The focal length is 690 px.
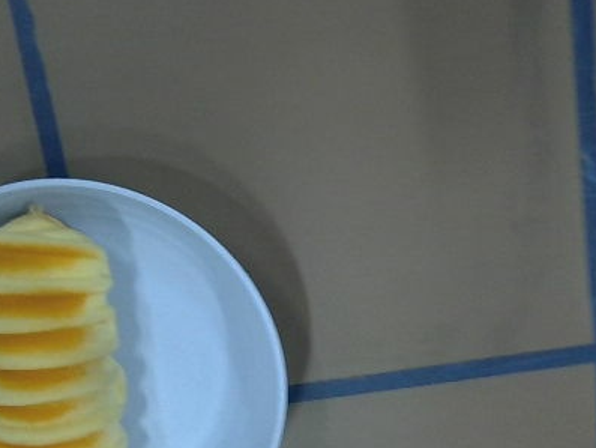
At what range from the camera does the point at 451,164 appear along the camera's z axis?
31.8 centimetres

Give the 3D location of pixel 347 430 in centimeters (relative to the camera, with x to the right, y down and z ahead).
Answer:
(2.5, 10.4, 34.8)

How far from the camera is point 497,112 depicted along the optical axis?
31.3 cm

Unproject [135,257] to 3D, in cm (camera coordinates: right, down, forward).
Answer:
(-7.7, 1.6, 33.0)

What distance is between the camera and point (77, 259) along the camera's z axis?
0.300 meters

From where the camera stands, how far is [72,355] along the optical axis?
0.301 metres

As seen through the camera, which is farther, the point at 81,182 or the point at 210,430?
the point at 210,430

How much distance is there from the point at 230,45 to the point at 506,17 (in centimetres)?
12.1

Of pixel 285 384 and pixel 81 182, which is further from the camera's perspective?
pixel 285 384

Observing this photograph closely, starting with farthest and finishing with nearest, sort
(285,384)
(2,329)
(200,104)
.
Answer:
(285,384), (200,104), (2,329)

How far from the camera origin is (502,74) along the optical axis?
0.309 meters

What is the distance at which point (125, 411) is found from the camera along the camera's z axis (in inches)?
13.69

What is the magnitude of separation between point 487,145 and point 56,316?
205 mm

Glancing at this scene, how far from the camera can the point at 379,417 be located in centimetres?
34.6

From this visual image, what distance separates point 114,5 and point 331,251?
0.487ft

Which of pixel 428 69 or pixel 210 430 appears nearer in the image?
pixel 428 69

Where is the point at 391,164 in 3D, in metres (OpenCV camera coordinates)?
(0.043, -0.027, 0.319)

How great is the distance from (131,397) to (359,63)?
197mm

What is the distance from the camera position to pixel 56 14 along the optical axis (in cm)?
31.1

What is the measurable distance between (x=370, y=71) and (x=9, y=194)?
16.8 cm

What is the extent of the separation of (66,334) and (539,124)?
0.751 ft

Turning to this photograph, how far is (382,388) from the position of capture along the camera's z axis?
34.2 centimetres

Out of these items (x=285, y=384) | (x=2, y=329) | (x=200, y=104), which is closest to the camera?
(x=2, y=329)
